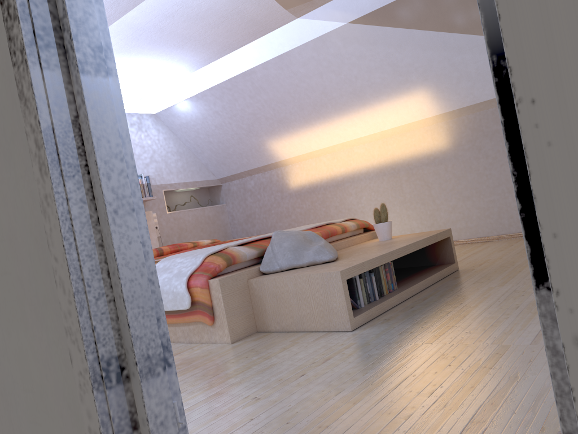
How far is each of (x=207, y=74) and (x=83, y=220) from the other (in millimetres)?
4733

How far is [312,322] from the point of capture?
2.62m

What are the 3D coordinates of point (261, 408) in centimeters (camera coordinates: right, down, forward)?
(-9, 65, 169)

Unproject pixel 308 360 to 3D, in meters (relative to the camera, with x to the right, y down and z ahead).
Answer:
(0.08, 0.61, 2.13)

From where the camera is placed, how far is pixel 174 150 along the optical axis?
6468 millimetres

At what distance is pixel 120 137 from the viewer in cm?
112

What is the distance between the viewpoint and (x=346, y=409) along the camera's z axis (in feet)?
5.05

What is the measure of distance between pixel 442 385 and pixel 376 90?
381 centimetres

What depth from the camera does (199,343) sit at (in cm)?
287

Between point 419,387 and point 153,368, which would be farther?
point 419,387

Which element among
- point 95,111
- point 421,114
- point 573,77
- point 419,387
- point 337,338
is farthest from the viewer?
point 421,114

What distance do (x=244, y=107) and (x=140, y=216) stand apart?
4731 millimetres

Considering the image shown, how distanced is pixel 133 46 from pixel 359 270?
3.16 metres

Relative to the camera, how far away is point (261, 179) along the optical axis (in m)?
6.56

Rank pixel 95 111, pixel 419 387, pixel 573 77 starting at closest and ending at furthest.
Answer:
pixel 573 77 < pixel 95 111 < pixel 419 387

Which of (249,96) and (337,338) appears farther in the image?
(249,96)

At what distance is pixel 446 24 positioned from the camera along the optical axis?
419 centimetres

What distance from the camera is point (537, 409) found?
1.30 meters

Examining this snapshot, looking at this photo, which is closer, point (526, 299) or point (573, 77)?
point (573, 77)

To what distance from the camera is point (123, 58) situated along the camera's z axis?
4.74 m

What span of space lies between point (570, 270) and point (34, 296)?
4.94 ft

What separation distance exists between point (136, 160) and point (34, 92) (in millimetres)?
5163

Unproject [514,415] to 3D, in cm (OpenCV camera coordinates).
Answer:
(58, 51, 130)
